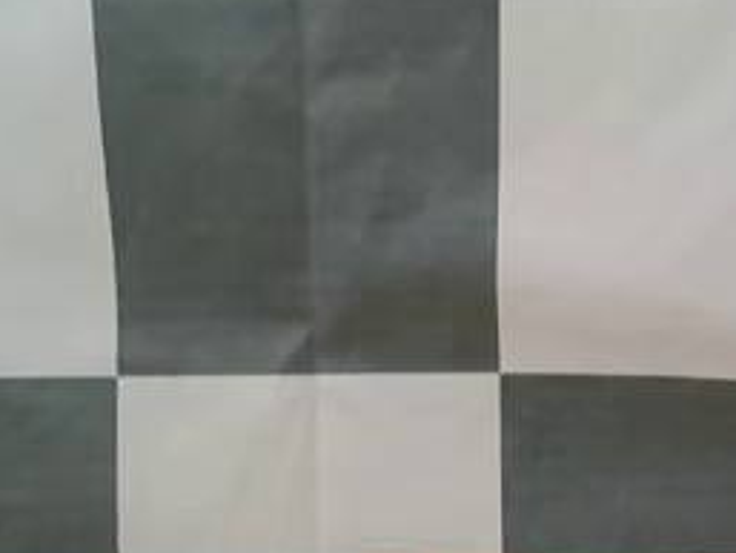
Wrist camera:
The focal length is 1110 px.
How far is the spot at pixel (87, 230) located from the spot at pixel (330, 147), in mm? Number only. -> 103
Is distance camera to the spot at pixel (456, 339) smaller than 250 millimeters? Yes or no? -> No.
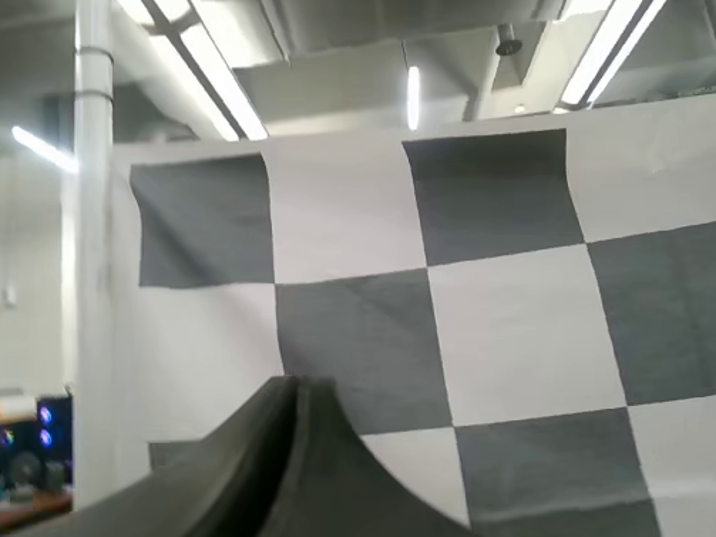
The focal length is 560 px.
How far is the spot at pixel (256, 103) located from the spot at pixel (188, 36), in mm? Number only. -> 1611
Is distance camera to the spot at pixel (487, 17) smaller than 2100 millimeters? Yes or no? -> No.
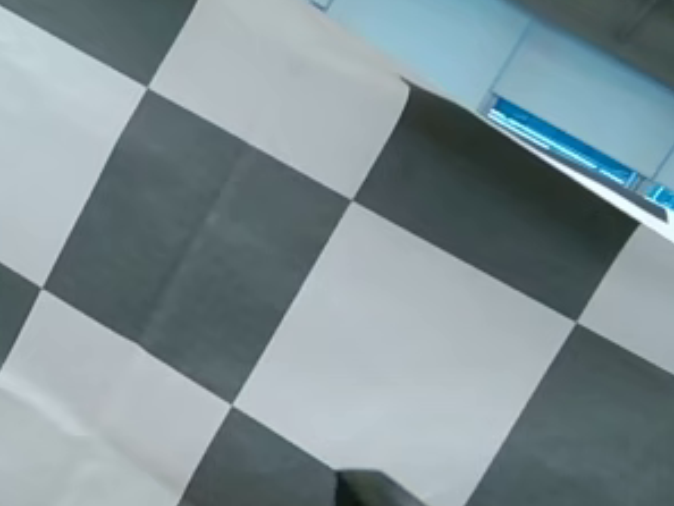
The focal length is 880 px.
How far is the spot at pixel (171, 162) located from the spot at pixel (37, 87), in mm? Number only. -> 107
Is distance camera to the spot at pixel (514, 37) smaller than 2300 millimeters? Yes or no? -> No.
